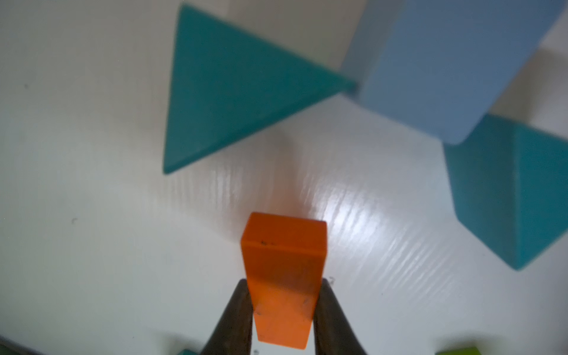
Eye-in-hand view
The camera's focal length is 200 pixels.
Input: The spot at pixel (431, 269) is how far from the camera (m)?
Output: 0.112
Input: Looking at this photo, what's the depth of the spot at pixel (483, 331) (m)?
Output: 0.139
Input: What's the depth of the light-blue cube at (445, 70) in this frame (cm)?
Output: 4.3
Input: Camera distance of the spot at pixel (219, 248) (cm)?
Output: 11.1
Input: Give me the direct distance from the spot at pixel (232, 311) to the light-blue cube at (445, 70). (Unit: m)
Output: 0.092
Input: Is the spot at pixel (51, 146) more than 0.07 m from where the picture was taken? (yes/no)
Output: Yes
